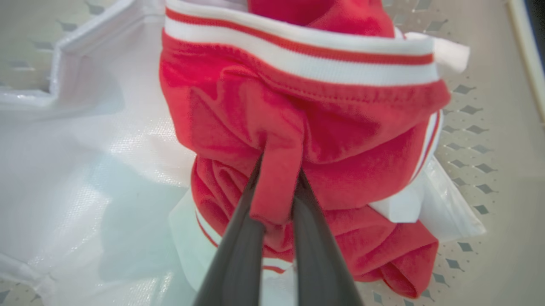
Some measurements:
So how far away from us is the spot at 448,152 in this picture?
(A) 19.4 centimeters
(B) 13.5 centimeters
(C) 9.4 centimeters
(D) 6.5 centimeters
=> B
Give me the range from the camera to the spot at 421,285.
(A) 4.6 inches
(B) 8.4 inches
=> A
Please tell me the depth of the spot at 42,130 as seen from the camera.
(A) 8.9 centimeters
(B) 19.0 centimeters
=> A
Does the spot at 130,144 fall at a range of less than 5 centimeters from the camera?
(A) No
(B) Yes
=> A
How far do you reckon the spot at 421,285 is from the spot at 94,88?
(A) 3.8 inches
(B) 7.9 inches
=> B
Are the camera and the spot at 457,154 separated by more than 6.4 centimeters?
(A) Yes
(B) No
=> A
